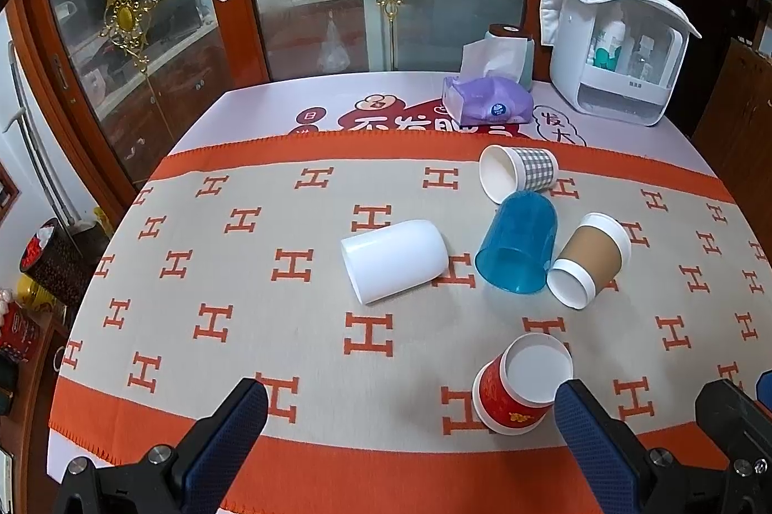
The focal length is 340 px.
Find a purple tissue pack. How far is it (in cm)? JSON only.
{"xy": [481, 101], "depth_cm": 48.5}
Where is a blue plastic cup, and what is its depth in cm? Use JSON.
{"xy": [514, 253], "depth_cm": 30.1}
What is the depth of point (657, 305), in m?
0.330
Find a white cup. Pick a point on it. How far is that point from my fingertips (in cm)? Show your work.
Where the fingertips would meet: at (406, 375), depth ≈ 13.1 cm
White cup: at (394, 258), depth ≈ 30.7 cm
Forward = object depth − fingertip depth = 30.7 − 13.1 = 17.6 cm
Right of the fingertips ≈ -1.0 cm
Down from the fingertips ≈ -5.9 cm
Total distance = √(forward² + right² + down²) = √(17.6² + (-1.0)² + (-5.9)²) = 18.6 cm
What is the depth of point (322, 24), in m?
0.590
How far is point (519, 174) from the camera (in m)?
0.364
